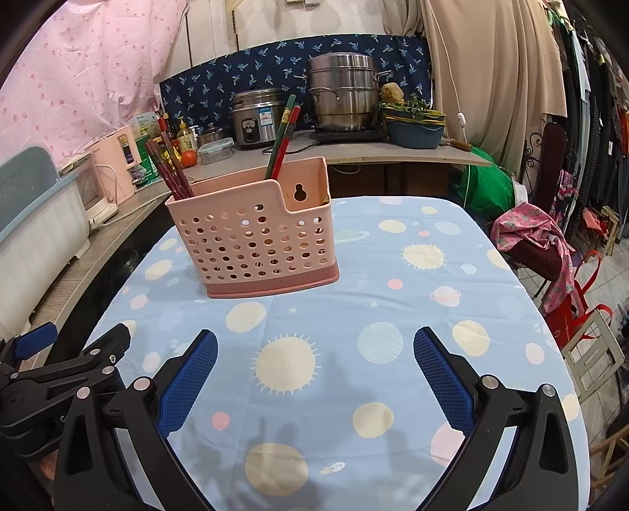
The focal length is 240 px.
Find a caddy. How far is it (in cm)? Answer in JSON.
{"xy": [255, 232], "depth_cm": 25.7}
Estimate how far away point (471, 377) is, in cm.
6.9
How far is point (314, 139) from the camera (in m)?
0.95
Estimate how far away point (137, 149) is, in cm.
58.5
